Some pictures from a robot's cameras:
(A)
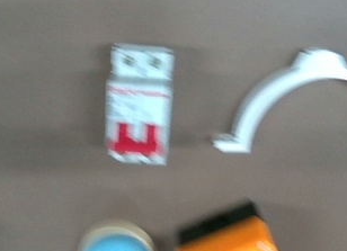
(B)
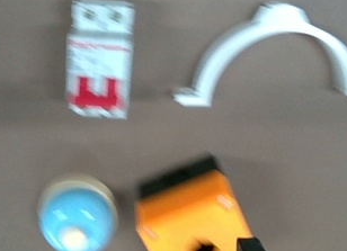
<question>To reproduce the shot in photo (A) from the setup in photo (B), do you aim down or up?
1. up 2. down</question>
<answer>1</answer>
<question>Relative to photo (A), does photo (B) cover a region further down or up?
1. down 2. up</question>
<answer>1</answer>
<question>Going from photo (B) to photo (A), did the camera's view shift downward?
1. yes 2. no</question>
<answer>2</answer>
